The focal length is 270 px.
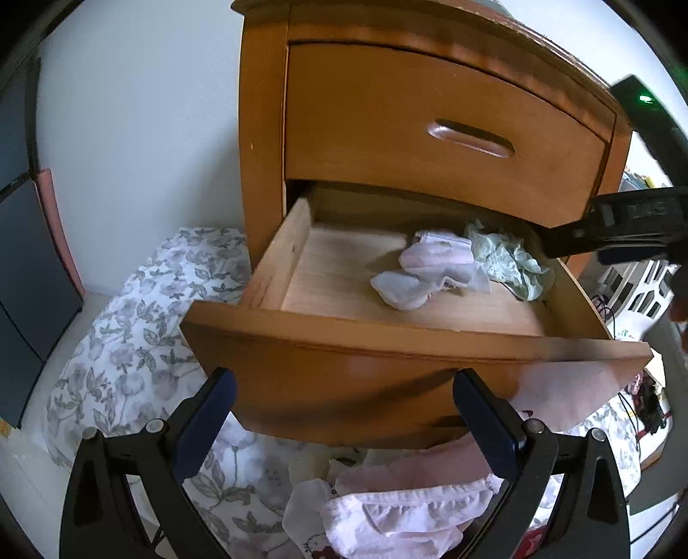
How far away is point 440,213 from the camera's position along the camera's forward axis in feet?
1.222

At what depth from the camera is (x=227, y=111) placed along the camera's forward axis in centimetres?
49.4

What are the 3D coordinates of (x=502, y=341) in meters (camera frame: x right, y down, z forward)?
(0.081, 0.023, 0.115)

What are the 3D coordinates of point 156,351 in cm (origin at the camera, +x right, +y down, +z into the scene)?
(-34.0, 10.1, 38.5)

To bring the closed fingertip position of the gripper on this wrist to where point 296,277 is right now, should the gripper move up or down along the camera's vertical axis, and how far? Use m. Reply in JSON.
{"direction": "up", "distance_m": 0.055}

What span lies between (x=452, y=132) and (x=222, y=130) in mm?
587

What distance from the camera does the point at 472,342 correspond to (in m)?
0.113

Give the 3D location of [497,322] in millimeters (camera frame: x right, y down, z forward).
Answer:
(180, 31, 268)

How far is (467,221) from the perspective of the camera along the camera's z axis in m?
0.369

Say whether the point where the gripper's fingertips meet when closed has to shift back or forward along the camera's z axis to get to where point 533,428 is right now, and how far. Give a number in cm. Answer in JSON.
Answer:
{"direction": "back", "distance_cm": 6.8}

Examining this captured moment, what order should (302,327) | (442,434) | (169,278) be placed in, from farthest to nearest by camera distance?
1. (169,278)
2. (442,434)
3. (302,327)

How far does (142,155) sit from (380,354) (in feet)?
2.985

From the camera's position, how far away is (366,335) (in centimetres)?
11.4

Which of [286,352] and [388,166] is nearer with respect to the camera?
[286,352]

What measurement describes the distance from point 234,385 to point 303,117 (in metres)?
0.239

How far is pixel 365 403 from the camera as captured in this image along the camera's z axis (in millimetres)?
143

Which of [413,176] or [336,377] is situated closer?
[336,377]

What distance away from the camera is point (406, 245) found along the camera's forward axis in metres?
0.365

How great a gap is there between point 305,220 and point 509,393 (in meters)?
0.285

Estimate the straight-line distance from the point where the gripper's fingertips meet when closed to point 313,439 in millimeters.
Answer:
114

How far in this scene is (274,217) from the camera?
0.923 ft

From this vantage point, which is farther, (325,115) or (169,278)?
(169,278)

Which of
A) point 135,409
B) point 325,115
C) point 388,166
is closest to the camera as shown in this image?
point 325,115

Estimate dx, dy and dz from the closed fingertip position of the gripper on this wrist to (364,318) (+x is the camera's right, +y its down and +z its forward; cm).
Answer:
(2.1, -1.3, 12.4)

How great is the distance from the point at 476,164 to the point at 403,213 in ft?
0.533

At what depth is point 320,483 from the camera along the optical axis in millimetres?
235

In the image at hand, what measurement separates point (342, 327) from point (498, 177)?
248 millimetres
